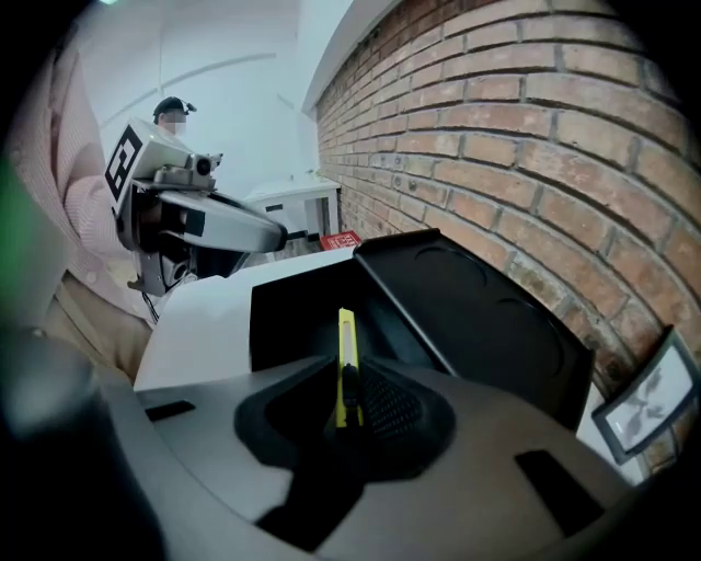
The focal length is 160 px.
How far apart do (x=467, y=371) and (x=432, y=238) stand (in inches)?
6.94

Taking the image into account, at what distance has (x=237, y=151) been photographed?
3.988ft

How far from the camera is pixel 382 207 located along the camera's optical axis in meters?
0.587

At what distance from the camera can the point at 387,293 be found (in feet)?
0.467

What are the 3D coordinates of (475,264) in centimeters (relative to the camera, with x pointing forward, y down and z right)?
(16.7, -1.6, 14.7)

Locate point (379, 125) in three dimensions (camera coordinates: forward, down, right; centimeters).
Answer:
(45.3, -53.5, 9.9)

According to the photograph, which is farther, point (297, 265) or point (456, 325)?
point (297, 265)

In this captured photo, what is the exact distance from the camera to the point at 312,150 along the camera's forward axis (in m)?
1.414

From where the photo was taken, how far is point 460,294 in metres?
0.135

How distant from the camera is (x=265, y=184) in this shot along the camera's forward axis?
1.221m

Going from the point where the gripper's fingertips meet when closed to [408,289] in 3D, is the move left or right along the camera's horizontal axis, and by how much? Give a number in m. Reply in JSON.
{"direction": "right", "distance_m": 0.058}

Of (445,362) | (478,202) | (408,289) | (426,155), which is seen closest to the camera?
(445,362)

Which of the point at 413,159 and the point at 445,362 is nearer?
the point at 445,362

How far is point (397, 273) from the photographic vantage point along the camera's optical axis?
0.524ft

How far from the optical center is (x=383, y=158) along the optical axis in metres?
0.495

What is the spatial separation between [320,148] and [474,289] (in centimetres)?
174.4

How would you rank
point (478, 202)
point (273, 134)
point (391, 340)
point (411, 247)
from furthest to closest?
point (273, 134)
point (478, 202)
point (411, 247)
point (391, 340)

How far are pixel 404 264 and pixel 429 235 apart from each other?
0.264 ft

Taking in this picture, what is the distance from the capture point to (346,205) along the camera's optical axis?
96.4 cm

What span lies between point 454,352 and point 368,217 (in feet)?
2.302

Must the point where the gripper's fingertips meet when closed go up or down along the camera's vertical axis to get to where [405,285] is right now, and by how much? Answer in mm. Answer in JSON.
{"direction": "up", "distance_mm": 46}

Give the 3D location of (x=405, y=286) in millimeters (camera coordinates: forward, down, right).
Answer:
(146, 8, 50)

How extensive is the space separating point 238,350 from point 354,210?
840 millimetres

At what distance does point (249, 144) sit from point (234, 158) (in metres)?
0.207

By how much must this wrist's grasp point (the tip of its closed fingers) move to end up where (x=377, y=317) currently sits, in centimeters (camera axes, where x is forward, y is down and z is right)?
(9.3, -0.4, 3.9)

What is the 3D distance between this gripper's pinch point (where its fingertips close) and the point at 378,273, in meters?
0.085
